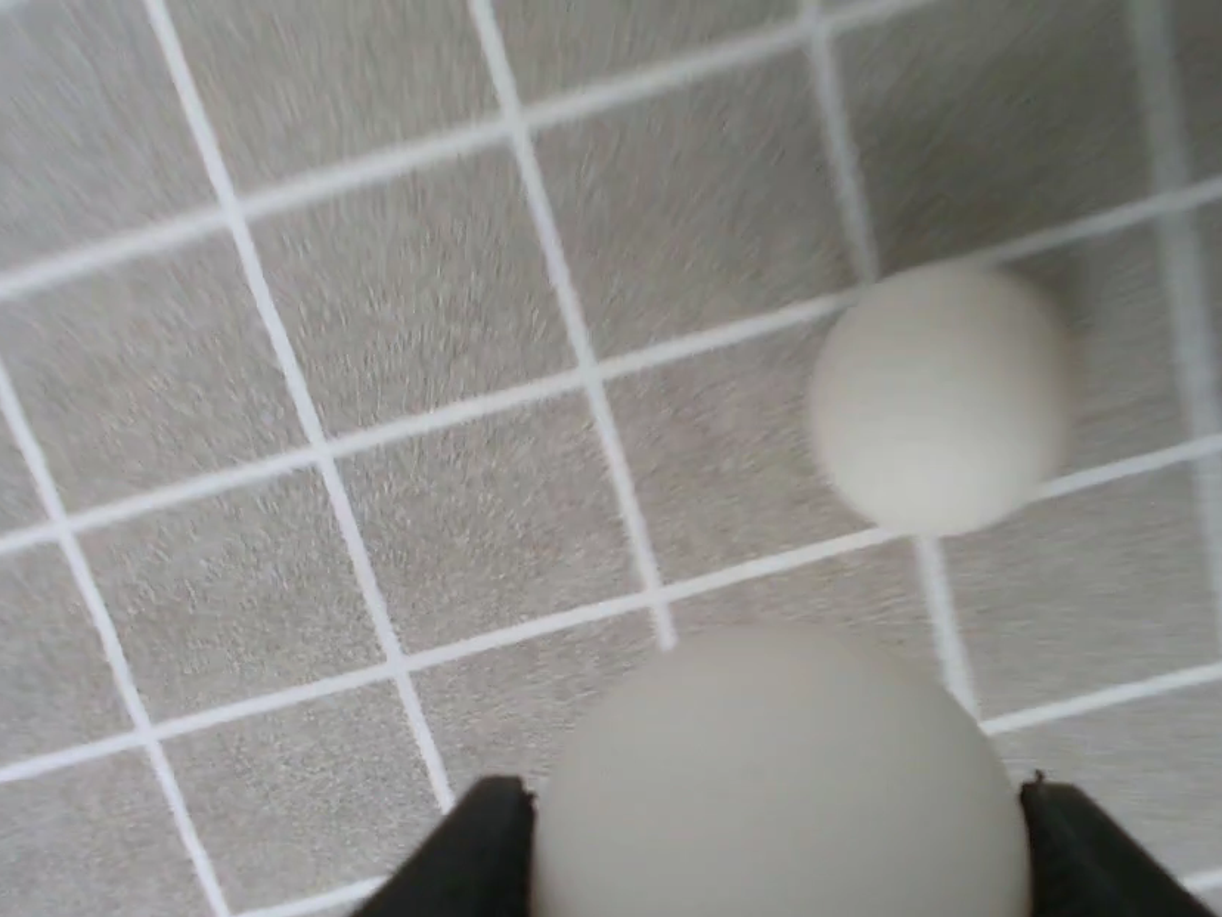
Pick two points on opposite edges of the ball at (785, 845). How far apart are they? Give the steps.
Actual span ≈ 3.9 cm
Endpoints: (534, 845), (1026, 845)
Span in pixels = 1026 - 534 = 492 px
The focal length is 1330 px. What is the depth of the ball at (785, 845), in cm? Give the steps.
Distance from the camera = focal length * actual span / span in pixels = 1330 * 3.9 / 492 = 10.5 cm
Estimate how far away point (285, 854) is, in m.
0.250
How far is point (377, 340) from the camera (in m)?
0.223
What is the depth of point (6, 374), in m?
0.227
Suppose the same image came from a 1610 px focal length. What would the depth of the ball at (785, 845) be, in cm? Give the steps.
Distance from the camera = focal length * actual span / span in pixels = 1610 * 3.9 / 492 = 12.8 cm
